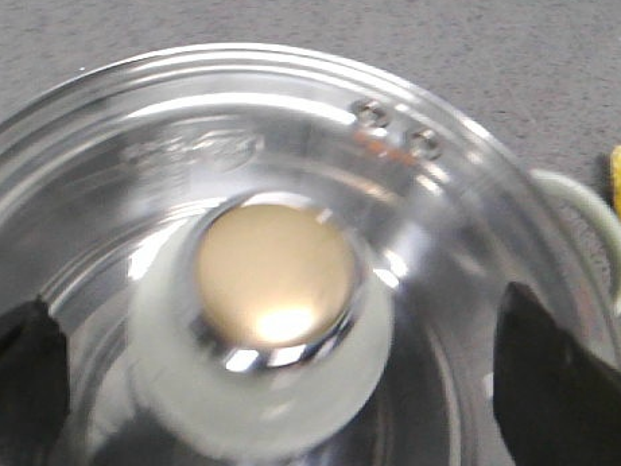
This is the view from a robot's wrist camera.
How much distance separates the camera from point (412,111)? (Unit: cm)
Somewhere near 25.4 cm.
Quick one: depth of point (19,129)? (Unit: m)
I'd say 0.230 m.
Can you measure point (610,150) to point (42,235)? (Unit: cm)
Looks like 36.1 cm.
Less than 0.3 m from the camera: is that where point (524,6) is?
Nope
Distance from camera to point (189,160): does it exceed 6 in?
Yep
